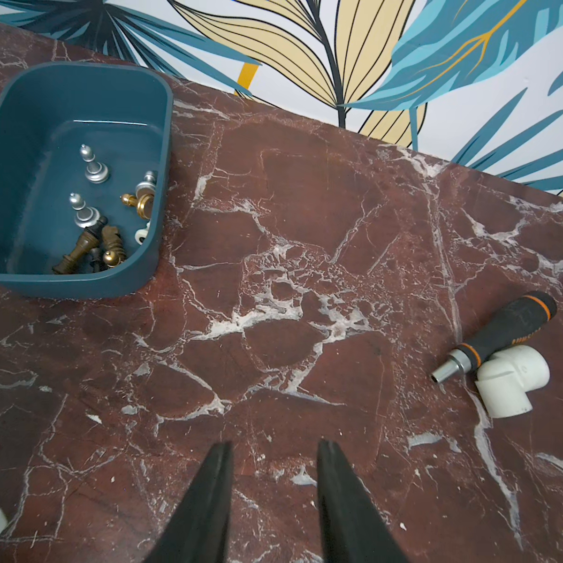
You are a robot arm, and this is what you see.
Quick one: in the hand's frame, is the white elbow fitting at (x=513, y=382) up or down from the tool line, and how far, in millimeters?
Down 116 mm.

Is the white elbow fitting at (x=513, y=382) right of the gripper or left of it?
Right.

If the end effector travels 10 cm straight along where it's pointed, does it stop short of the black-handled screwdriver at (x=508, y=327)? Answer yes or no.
Yes.

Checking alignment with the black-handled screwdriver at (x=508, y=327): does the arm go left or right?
Right.

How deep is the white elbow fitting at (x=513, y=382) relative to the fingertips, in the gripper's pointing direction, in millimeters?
Approx. 153 mm.

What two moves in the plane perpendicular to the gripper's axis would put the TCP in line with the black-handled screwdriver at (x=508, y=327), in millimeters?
Right 230 mm; down 92 mm.

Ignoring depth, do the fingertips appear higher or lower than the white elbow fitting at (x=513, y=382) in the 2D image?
Lower.

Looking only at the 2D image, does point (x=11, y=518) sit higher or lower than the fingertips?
Lower.

